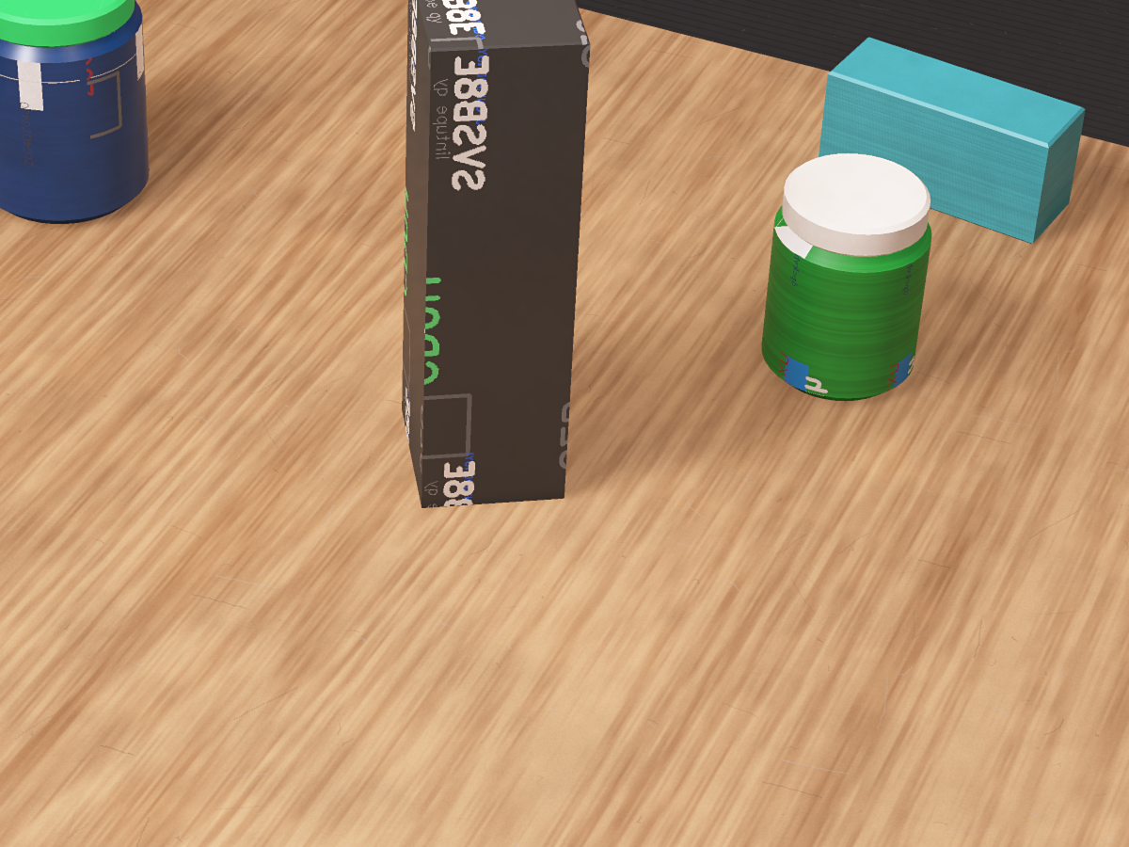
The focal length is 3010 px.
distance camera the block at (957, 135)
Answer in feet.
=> Looks like 4.8 feet.
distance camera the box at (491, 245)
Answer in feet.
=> Looks like 4.0 feet.
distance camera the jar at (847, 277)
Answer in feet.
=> Looks like 4.3 feet.
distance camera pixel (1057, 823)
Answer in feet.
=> Looks like 3.8 feet.
